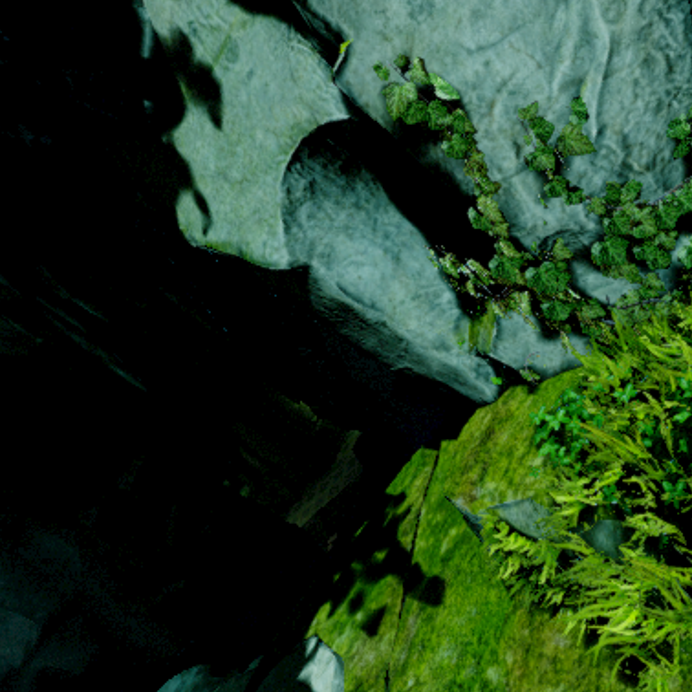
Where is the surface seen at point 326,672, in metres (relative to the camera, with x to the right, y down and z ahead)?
(-0.16, 3.29, 6.10)

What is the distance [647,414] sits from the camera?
2.89 meters

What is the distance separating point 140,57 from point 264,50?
114cm

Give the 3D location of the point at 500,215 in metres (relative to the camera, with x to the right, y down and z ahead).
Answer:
(0.89, -0.75, 3.22)

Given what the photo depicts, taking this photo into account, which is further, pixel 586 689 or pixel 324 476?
pixel 324 476

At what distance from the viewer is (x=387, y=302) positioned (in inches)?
174

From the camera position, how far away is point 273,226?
4133 mm

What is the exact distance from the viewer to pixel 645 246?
313cm

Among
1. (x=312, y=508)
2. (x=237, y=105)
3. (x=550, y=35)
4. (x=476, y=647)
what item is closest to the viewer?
(x=550, y=35)

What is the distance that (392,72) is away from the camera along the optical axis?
3.06 metres

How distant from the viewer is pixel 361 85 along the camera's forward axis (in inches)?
126

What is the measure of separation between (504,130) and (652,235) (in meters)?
1.02

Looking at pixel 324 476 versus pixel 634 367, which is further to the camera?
pixel 324 476

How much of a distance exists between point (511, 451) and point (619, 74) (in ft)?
7.65

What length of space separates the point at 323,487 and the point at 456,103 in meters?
31.5

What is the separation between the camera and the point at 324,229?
4207mm

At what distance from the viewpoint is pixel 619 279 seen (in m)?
3.32

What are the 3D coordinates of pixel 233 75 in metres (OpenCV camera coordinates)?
(-0.72, -1.78, 3.85)

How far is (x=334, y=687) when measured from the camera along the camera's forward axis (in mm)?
5859

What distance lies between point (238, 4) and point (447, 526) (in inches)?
182

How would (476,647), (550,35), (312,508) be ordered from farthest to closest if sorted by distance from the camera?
(312,508), (476,647), (550,35)

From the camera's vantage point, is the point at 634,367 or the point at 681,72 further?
the point at 634,367

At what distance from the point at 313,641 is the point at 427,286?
458 cm
